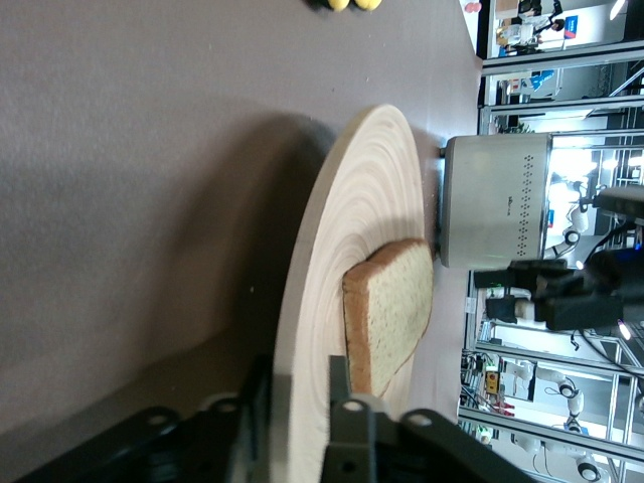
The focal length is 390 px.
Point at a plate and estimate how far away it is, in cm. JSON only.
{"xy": [342, 231], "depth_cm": 24.0}
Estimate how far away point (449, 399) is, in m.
1.096
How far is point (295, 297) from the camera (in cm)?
14.6
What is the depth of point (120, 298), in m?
0.137
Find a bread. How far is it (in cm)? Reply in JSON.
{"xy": [387, 312], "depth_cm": 29.5}
